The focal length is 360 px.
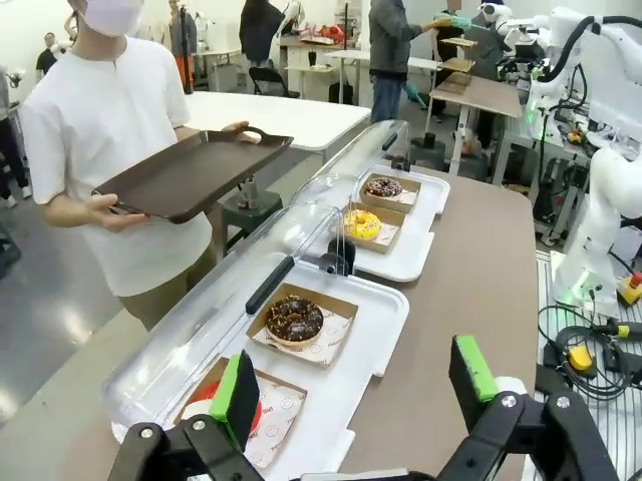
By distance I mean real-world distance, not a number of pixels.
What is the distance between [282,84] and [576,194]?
2.72m

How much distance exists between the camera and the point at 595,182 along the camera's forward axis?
742 mm

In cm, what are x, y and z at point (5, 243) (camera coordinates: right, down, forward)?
(-220.8, -1.9, 186.1)

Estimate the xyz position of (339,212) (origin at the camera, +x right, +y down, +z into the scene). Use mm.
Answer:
(29, -51, 560)

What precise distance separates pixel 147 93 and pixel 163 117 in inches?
2.95

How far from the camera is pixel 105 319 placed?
1.66 meters

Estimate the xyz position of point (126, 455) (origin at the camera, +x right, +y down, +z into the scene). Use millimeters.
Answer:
(-59, 64, 86)

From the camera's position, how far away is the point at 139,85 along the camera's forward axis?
654 millimetres

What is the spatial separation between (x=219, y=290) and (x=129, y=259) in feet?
1.59

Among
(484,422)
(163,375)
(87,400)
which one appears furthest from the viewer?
(87,400)

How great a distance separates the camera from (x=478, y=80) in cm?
244.8

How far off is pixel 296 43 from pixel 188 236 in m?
3.35

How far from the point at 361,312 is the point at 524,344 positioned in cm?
30.1

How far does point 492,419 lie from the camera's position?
9.1cm

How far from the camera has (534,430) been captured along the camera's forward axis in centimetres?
9.1

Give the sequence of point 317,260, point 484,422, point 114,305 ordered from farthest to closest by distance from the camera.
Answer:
point 114,305 > point 317,260 > point 484,422

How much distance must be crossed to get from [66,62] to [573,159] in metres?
2.43

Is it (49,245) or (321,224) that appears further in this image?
(49,245)

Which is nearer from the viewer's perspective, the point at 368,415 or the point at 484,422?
the point at 484,422

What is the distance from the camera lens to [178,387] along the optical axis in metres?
0.31

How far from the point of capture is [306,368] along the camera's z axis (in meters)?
0.52

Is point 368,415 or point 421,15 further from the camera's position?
point 421,15

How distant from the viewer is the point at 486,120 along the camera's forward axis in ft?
10.14
